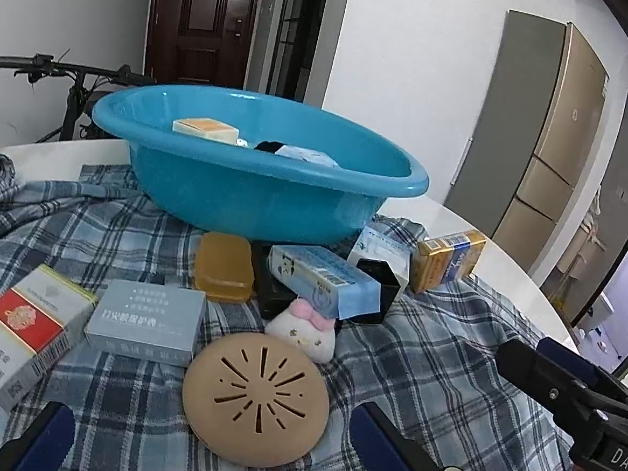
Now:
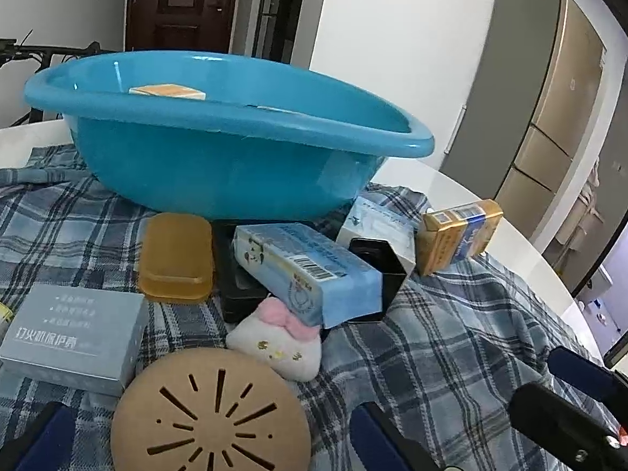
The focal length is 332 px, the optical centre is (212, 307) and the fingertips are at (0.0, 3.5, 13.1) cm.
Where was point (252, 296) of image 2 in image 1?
[283, 298]
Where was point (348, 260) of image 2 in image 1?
[356, 273]
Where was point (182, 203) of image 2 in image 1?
[227, 225]
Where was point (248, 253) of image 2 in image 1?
[281, 266]
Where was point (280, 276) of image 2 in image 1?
[307, 283]
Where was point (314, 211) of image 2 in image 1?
[330, 237]
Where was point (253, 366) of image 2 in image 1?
[287, 347]
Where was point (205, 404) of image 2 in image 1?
[253, 371]
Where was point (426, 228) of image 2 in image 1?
[419, 253]
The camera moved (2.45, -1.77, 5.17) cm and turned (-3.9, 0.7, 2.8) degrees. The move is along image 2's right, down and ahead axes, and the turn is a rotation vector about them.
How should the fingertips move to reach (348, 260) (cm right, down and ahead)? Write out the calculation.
Same point in image 1: (356, 273)
Lens distortion: small
With the camera's turn undone = (356, 273) rotated by (3.9, -0.7, -2.8) degrees = (350, 243)
Parallax in y = 243 - 260 = -17 px
Pixels from centre = 243 - 307 = -64 px
Depth = (focal length * move down - pixels from centre * move ahead) / parallax = (332 * (-1.77) - (-64) * 5.17) / (-17) = (-587.64 - (-330.88)) / (-17) = -256.76 / (-17) = 15.1 cm
Right of the camera ~ 6.6 cm
Down from the camera ~ -2.3 cm
Offset = (right, down, depth) - fingertips = (6.6, -2.3, 15.1) - (0.0, 3.5, 13.1) = (6.6, -5.8, 2.0) cm
Between the fingers? no
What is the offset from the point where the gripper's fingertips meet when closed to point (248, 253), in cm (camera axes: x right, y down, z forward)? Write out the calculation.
Same point in image 1: (281, 266)
Lens distortion: small
With the camera's turn undone = (281, 266) rotated by (3.9, -0.7, -2.8) degrees = (275, 240)
Parallax in x = 275 - 248 = 27 px
Pixels from centre = 275 - 212 = 63 px
Depth = (focal length * move right - pixels from centre * move ahead) / parallax = (332 * 2.45 - 63 * 5.17) / 27 = (813.4 - 325.71) / 27 = 487.69 / 27 = 18.1 cm
Right of the camera = (x - centre x) * depth / focal length = (248 - 212) * 18.1 / 332 = 2.0 cm
Down from the camera = (y - centre y) * depth / focal length = (253 - 307) * 18.1 / 332 = -2.9 cm
Offset = (right, down, depth) - fingertips = (2.0, -2.9, 18.1) - (0.0, 3.5, 13.1) = (2.0, -6.4, 5.0) cm
Between the fingers? no
